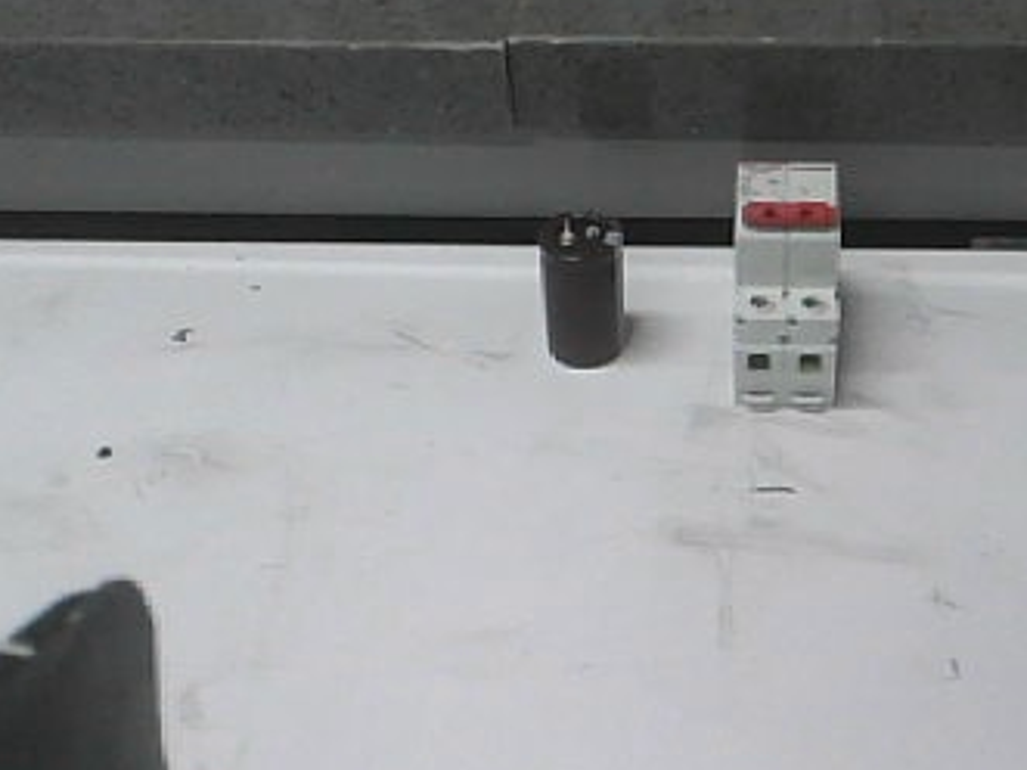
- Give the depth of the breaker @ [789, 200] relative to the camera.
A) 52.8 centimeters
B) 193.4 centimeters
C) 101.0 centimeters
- A
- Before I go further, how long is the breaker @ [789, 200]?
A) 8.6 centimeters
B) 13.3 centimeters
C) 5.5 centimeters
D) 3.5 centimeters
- A
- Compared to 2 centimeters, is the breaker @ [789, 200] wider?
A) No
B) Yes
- B
